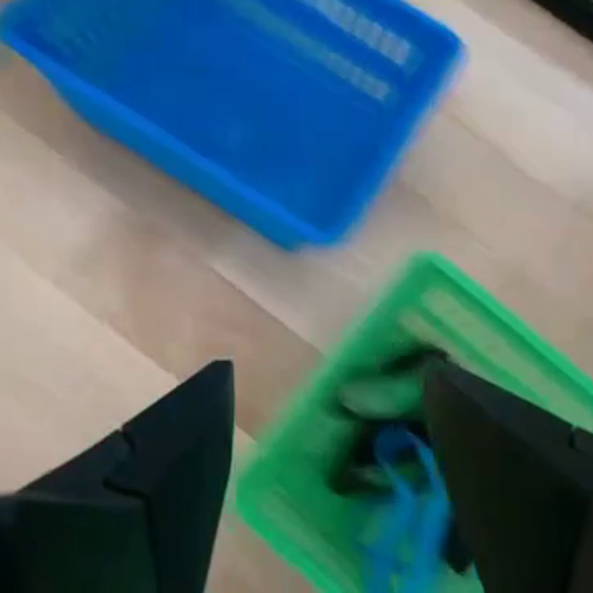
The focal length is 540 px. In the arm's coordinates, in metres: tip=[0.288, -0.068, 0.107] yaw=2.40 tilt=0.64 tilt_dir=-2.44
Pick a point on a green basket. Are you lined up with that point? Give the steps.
Green basket: at (437, 310)
Where the gripper would land if lowered straight down: (299, 407)
Error right in the picture ≈ 0.057 m
Error up in the picture ≈ 0.040 m
Picture right, in the arm's axes = (cos(yaw), sin(yaw)) = (cos(2.40), sin(2.40)) = (-0.737, 0.675)
Picture up, in the arm's axes = (-sin(yaw), cos(yaw)) = (-0.675, -0.737)
Move = error right × picture right + error up × picture up = 0.057 × (-0.737, 0.675) + 0.040 × (-0.675, -0.737) = (-0.069, 0.009) m
Goal = tip + move = (0.288, -0.068) + (-0.069, 0.009) = (0.219, -0.059) m
Distance to move = √((-0.069)² + 0.009²) = 0.070 m
Lined up (within 0.02 m)? 0.070 ≥ 0.02, so no
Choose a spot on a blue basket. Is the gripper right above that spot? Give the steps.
Blue basket: at (267, 93)
Where the gripper would land if lowered straight down: (299, 407)
Error right in the picture ≈ -0.010 m
Error up in the picture ≈ 0.156 m
Picture right, in the arm's axes = (cos(yaw), sin(yaw)) = (cos(2.40), sin(2.40)) = (-0.737, 0.675)
Picture up, in the arm's axes = (-sin(yaw), cos(yaw)) = (-0.675, -0.737)
Move = error right × picture right + error up × picture up = -0.010 × (-0.737, 0.675) + 0.156 × (-0.675, -0.737) = (-0.098, -0.122) m
Goal = tip + move = (0.288, -0.068) + (-0.098, -0.122) = (0.190, -0.190) m
Distance to move = √((-0.098)² + (-0.122)²) = 0.156 m
Lined up (within 0.02 m)? 0.156 ≥ 0.02, so no
